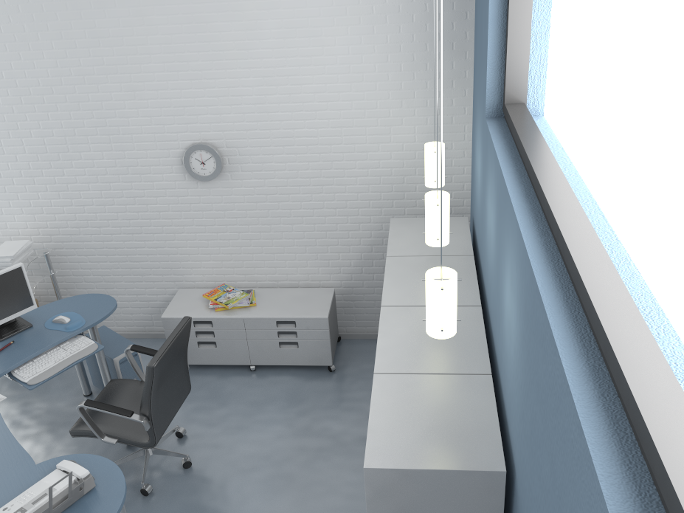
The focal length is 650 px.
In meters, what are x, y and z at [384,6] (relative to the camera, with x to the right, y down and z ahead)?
(0.26, -1.56, 4.09)

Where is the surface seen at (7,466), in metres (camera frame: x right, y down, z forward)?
(-1.58, 0.99, 3.13)

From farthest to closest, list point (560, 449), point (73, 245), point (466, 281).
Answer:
point (73, 245)
point (466, 281)
point (560, 449)

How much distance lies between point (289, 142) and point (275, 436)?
6.54ft

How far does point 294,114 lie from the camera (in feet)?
14.7

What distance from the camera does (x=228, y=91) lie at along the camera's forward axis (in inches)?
175

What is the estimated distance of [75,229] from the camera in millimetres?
5075

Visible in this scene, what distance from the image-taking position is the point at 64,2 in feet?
14.1

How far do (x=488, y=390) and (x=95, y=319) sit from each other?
2.69 meters

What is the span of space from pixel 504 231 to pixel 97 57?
318 centimetres

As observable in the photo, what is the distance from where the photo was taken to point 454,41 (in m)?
4.13

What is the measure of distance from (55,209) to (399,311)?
9.95 feet

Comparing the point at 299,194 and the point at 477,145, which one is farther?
the point at 299,194

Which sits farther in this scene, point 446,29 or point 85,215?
point 85,215

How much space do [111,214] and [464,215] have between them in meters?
2.64

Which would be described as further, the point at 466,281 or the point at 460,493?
the point at 466,281

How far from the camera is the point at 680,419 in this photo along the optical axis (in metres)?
1.21

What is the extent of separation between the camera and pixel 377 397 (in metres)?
2.78

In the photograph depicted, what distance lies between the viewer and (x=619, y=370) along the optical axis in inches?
53.7

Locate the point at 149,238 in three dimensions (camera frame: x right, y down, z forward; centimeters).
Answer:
(-147, -14, 504)

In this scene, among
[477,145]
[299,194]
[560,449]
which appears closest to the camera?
[560,449]

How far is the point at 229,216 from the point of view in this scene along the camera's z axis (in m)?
4.88

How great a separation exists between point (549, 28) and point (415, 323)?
159 cm
